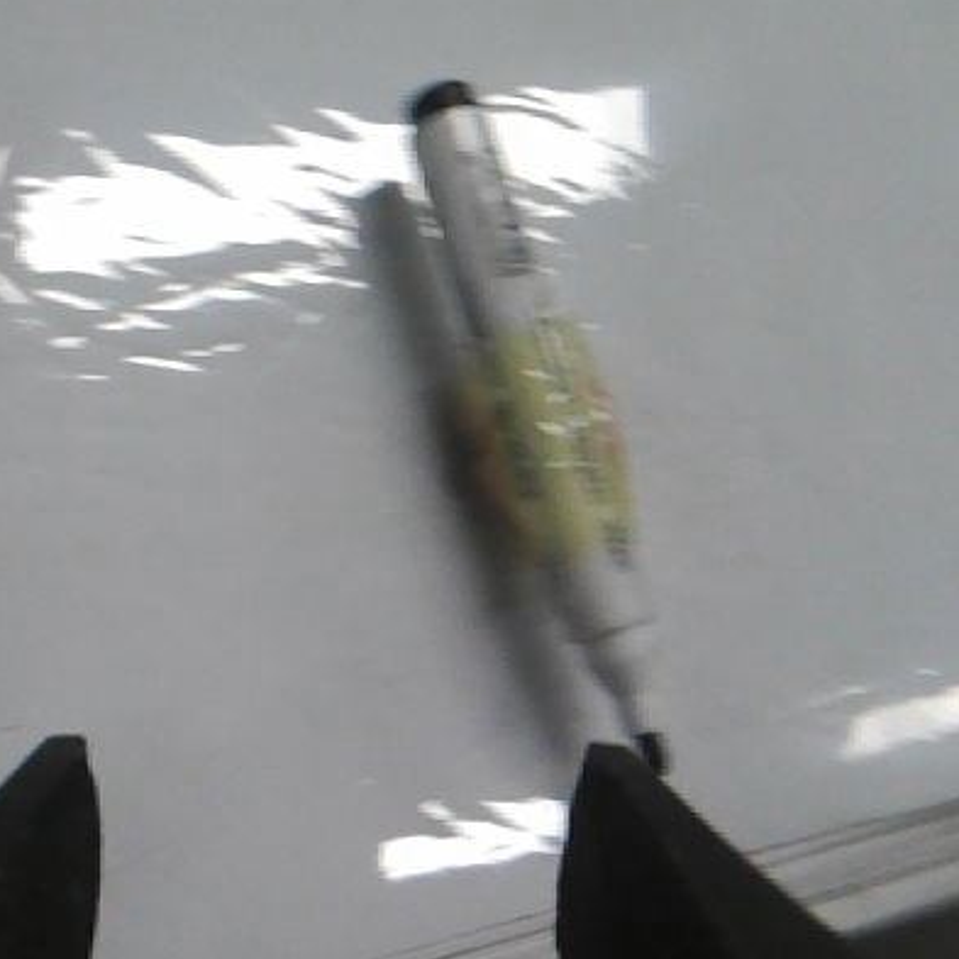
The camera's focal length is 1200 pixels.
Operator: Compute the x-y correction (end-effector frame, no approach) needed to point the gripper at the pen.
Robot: right: 0.036 m, up: 0.014 m
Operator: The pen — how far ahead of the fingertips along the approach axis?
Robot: approx. 0.103 m
